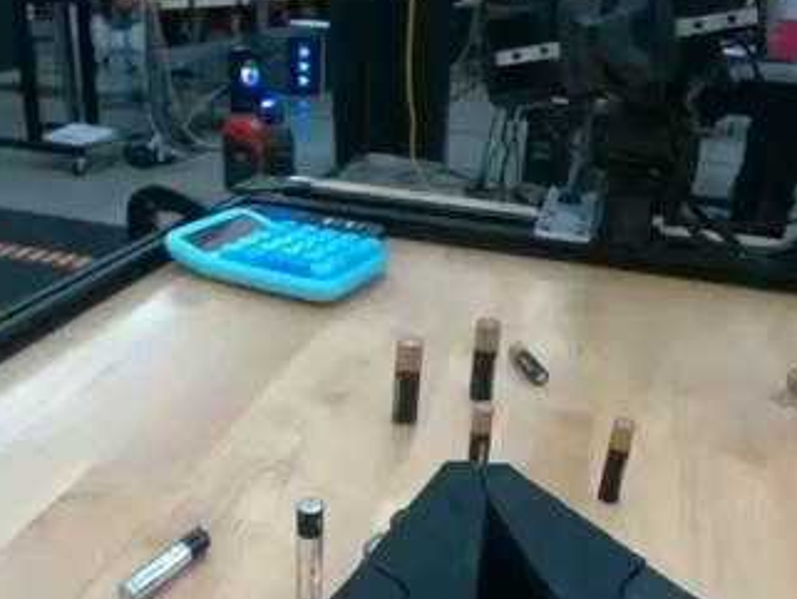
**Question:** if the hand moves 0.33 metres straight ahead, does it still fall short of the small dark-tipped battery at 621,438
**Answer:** No.

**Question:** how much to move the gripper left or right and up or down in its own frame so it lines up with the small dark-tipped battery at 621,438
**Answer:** Right 0.086 metres / down 0.109 metres.

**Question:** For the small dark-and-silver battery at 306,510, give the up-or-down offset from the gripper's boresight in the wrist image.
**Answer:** Down 0.100 metres.

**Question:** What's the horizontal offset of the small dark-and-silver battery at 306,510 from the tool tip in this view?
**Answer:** Left 0.051 metres.

